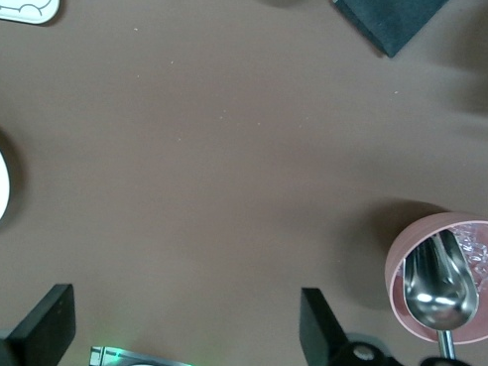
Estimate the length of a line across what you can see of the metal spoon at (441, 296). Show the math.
Physical span ≈ 9.7 cm
Edge pixels: (410, 311), (473, 283)
Apparent span = √((473 − 410)² + (311 − 283)²) = 69 px
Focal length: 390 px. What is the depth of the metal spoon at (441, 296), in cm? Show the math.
Distance from the camera = focal length × physical span / apparent span = 390 × 9.7 / 69 = 54.8 cm
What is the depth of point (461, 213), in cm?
53.3
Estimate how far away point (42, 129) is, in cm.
57.2
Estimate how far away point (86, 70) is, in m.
0.543
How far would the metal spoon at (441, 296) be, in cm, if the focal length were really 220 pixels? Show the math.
Distance from the camera = focal length × physical span / apparent span = 220 × 9.7 / 69 = 30.9 cm
